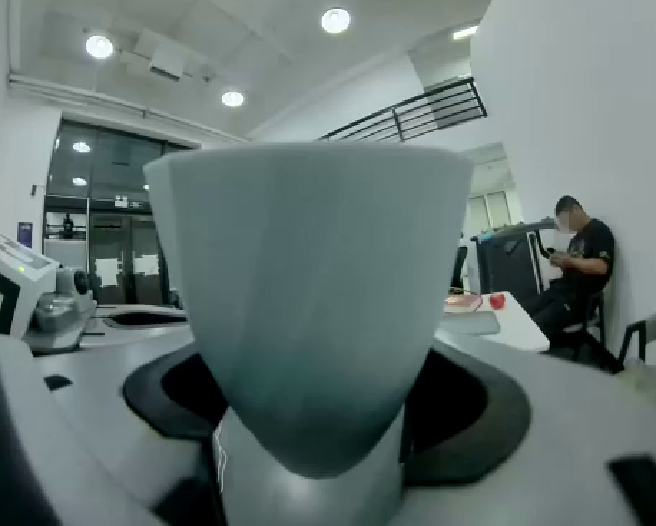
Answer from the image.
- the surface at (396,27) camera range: 279 cm
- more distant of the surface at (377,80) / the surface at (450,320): the surface at (377,80)
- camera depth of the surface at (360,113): 389 cm
